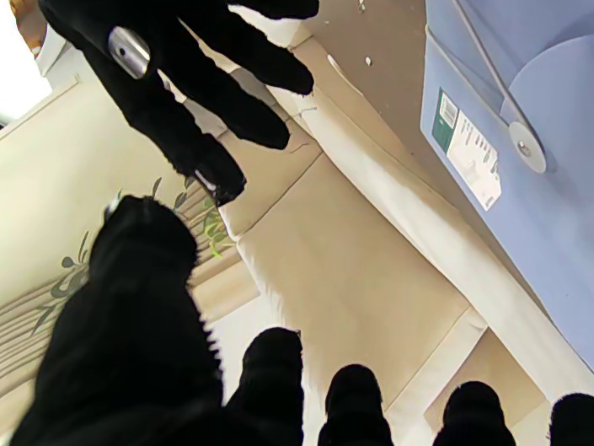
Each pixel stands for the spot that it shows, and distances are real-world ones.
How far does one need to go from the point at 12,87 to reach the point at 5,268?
9.104 feet

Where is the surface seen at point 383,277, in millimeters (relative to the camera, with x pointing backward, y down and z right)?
(-578, 69, 112)

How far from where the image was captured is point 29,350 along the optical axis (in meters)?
0.807

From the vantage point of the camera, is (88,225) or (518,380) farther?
(88,225)

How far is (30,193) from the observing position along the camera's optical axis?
3.508ft

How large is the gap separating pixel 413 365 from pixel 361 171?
0.933 feet

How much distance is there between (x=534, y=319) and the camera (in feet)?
1.557

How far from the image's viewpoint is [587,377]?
1.403 ft

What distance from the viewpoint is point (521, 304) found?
1.597 feet

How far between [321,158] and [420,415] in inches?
16.45

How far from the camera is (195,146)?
218mm

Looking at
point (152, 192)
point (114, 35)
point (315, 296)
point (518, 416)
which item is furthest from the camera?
point (152, 192)

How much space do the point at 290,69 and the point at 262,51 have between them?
0.060 ft

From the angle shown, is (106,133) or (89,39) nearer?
(89,39)

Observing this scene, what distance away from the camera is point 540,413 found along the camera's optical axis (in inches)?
17.22

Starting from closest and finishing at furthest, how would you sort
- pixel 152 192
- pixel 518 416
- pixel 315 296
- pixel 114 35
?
pixel 114 35, pixel 518 416, pixel 315 296, pixel 152 192

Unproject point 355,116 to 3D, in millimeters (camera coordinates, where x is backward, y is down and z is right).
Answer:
(-714, -167, 94)

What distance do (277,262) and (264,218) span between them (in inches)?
3.53

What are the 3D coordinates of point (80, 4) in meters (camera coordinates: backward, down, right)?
(-0.190, -0.084, -0.081)

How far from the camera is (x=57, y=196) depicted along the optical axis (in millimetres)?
1030

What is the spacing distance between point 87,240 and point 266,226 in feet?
1.311

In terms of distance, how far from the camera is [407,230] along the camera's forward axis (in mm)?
601

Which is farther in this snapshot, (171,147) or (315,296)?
(315,296)
